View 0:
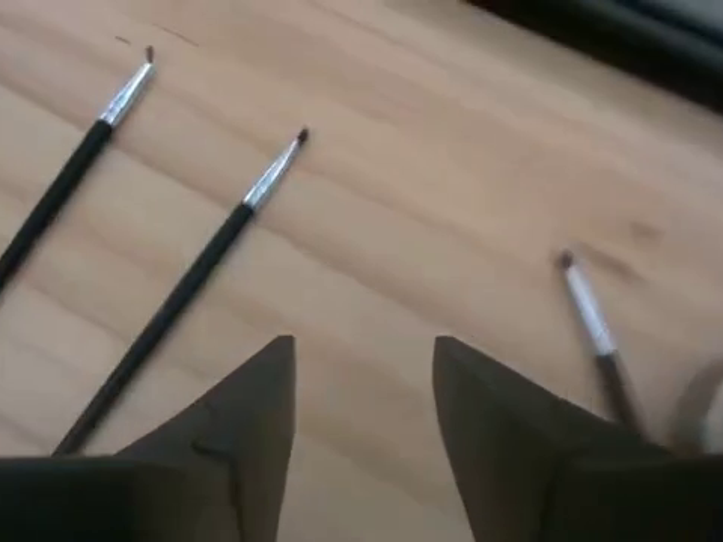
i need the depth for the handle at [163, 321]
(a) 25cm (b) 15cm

b

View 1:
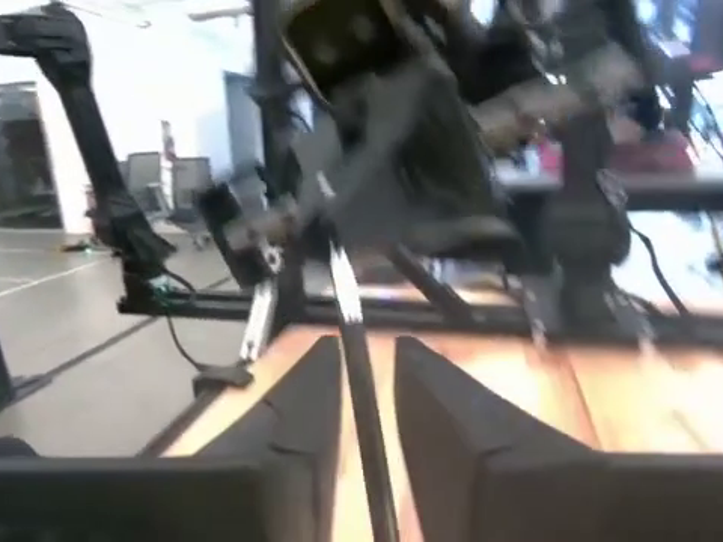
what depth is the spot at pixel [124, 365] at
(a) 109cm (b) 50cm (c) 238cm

c

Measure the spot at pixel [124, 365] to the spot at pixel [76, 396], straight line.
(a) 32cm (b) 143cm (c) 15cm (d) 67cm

a

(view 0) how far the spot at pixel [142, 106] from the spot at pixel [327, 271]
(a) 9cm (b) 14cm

a

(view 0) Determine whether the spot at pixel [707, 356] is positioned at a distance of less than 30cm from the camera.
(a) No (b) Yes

b

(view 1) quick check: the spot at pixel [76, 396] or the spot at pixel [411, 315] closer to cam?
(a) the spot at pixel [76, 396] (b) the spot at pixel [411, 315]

b

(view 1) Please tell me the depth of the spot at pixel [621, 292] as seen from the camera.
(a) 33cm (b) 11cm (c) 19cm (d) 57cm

d

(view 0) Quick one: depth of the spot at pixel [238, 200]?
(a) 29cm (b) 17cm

b

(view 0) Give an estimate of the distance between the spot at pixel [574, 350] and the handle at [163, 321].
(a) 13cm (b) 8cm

a

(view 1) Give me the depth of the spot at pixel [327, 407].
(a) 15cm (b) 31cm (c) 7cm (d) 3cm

c

